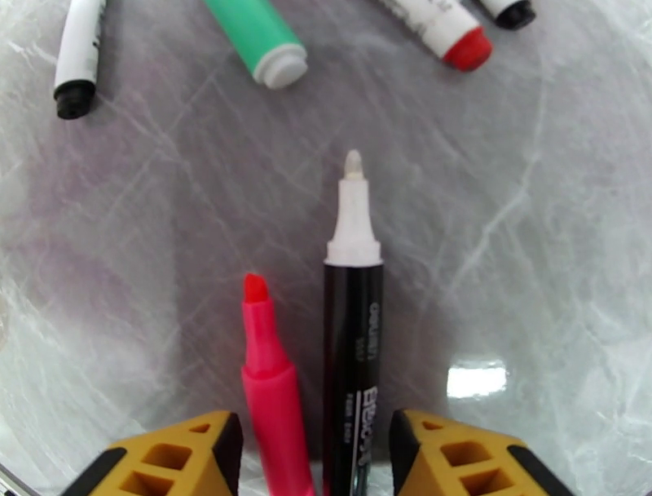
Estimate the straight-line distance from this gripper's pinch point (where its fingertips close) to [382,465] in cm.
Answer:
3.2

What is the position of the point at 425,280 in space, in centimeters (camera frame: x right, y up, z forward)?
(2.9, -0.6, 9.0)

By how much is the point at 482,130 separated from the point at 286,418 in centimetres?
9.7

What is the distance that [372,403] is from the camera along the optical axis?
0.268 ft

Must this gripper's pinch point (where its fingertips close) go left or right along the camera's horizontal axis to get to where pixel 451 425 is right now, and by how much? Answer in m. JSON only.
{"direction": "right", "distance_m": 0.032}

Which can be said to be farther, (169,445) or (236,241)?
(236,241)

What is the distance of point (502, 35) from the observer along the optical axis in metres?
0.08

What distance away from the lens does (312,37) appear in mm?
83

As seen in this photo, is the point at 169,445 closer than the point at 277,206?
Yes

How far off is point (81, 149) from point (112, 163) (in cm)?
1.8

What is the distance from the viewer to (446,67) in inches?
3.21

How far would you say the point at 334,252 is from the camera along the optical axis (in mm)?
81

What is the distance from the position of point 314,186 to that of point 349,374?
0.05m

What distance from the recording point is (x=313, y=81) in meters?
0.09

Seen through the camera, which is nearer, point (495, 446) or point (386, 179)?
point (495, 446)

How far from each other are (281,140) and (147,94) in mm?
49

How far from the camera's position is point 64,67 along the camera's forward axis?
2.85 inches

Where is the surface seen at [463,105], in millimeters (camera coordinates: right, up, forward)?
(41, 43, 83)

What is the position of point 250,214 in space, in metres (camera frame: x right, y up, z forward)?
(-0.018, 0.011, 0.091)

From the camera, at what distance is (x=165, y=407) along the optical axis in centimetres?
10.2

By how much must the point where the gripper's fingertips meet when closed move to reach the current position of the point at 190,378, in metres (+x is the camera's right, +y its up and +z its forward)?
(-0.044, 0.009, 0.009)

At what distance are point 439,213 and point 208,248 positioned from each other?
0.212 feet

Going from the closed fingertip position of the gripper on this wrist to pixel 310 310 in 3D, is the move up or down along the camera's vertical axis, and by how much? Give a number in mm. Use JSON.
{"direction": "up", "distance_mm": 34}

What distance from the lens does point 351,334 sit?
7.9 cm

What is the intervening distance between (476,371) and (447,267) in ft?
0.12
